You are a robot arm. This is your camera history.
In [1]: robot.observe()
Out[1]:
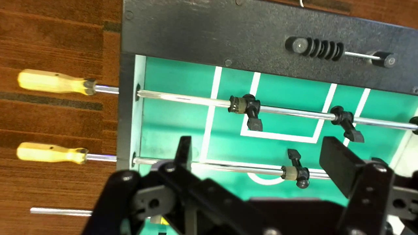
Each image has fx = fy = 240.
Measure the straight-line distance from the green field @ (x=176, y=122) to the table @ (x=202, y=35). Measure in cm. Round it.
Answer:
24cm.
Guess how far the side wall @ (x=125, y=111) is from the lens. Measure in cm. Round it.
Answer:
43cm.
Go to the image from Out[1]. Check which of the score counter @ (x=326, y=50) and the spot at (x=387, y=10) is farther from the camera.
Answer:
The spot at (x=387, y=10).
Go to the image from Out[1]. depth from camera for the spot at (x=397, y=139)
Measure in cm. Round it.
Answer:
64cm.
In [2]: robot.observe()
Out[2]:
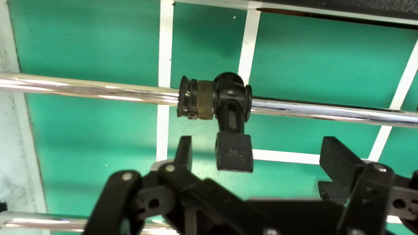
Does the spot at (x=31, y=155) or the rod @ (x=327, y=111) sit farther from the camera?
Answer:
The spot at (x=31, y=155).
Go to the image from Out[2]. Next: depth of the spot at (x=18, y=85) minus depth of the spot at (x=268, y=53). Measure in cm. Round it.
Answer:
-8cm.
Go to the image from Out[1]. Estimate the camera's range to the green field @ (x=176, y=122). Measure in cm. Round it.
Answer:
57cm.
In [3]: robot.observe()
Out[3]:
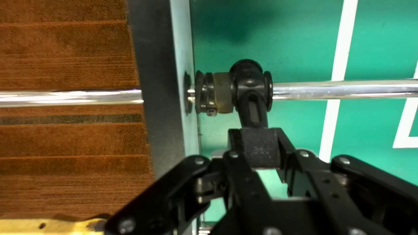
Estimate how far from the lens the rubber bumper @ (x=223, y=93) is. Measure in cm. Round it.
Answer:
18cm.
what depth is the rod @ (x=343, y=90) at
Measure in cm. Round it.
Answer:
19cm.
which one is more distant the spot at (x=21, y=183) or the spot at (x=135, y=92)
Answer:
The spot at (x=21, y=183).
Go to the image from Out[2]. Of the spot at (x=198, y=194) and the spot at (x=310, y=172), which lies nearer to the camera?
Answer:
The spot at (x=198, y=194).
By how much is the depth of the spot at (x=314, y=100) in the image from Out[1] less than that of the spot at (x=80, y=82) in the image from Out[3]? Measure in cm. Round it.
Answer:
47cm.
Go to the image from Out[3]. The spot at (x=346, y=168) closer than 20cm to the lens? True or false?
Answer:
True.
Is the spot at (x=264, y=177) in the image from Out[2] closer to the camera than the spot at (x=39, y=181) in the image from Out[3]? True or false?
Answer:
True.
